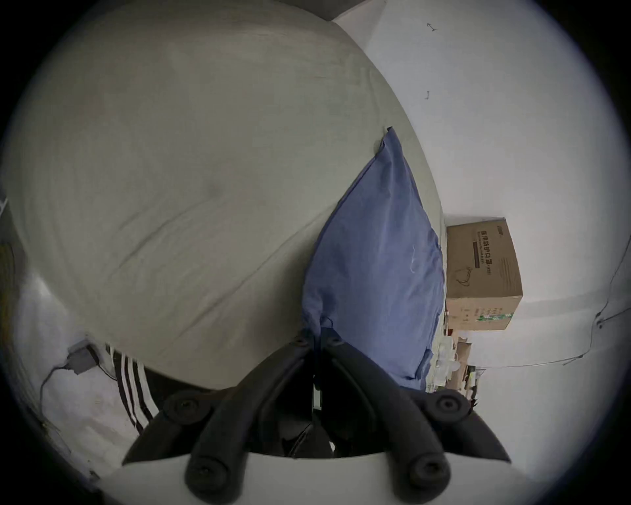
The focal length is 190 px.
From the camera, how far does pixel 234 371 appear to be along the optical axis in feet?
0.349

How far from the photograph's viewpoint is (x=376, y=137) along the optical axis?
12.60 inches

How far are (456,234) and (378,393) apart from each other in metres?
1.453

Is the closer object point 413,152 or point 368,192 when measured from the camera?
point 368,192

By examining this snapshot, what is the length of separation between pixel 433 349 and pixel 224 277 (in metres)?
0.893

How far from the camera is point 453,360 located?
2.724 ft

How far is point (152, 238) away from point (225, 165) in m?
0.072

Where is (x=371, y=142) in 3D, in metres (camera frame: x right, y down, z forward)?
(0.103, -0.205, 0.298)

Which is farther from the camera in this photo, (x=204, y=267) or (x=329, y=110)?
(x=329, y=110)

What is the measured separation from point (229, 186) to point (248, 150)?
0.127ft

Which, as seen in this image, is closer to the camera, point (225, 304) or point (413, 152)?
point (225, 304)

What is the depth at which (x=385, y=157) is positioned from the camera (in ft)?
0.980

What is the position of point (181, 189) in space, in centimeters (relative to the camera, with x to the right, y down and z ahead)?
(-8.5, -4.0, 9.3)

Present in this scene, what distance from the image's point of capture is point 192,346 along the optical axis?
0.090 meters

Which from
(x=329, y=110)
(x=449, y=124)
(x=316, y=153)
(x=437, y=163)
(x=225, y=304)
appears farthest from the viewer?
(x=437, y=163)

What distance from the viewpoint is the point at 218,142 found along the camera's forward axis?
0.111m

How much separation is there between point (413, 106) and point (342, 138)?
90.0 centimetres

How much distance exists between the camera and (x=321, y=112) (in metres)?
0.203

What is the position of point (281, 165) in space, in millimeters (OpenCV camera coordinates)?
(-30, -78, 152)

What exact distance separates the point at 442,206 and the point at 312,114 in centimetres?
128.5

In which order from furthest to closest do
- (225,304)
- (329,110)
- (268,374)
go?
1. (329,110)
2. (225,304)
3. (268,374)

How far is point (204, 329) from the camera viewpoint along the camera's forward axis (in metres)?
0.097

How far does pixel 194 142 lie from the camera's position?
0.097 meters
